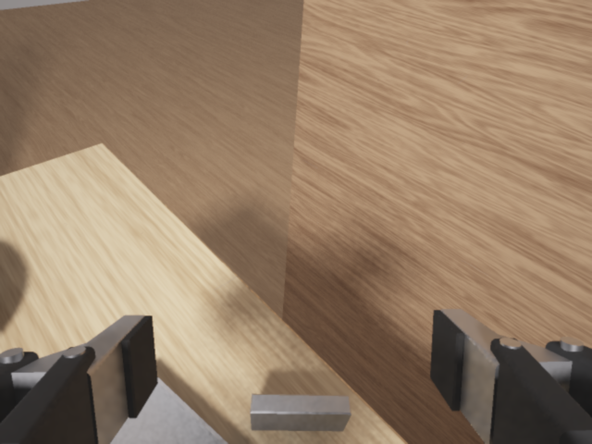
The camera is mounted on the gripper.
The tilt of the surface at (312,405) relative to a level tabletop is 0°.
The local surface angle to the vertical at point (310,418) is 1°.
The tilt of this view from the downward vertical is 46°.
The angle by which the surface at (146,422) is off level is 0°.
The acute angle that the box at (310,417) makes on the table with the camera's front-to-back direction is 86°.
